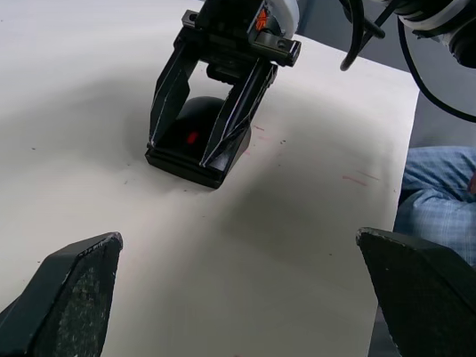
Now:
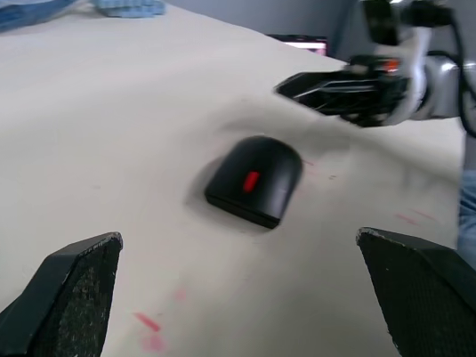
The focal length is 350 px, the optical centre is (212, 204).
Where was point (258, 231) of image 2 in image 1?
[202, 190]
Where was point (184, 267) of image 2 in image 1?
[119, 225]
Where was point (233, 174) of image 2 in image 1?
[175, 134]
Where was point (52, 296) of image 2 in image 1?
on the gripper
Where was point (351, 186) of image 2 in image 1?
[300, 150]
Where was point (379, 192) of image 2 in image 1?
[327, 155]
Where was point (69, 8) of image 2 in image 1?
out of view
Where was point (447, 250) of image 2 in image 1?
on the gripper
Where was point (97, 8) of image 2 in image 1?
out of view
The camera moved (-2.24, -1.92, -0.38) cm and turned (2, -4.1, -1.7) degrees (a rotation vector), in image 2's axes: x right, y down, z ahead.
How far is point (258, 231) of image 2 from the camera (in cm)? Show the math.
Same point in image 1: (202, 190)
Lens distortion: small
Corrected for the turn = (202, 190) rotated by (-2, 4.1, 1.7) degrees = (227, 202)
Shift in x = 227 - 258 = -31 px
Pixels from centre = 227 - 212 = 15 px
Depth = (focal length * move right - pixels from centre * move ahead) / shift = (350 * (-2.24) - 15 * (-0.38)) / (-31) = (-784 - (-5.7)) / (-31) = -778.3 / (-31) = 25.1 cm
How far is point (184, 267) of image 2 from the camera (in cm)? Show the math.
Same point in image 1: (119, 225)
Lens distortion: small
Corrected for the turn = (119, 225) rotated by (-2, 4.1, 1.7) degrees = (144, 234)
Shift in x = 144 - 184 = -40 px
Pixels from centre = 144 - 212 = -68 px
Depth = (focal length * move right - pixels from centre * move ahead) / shift = (350 * (-2.24) - (-68) * (-0.38)) / (-40) = (-784 - 25.84) / (-40) = -809.84 / (-40) = 20.2 cm
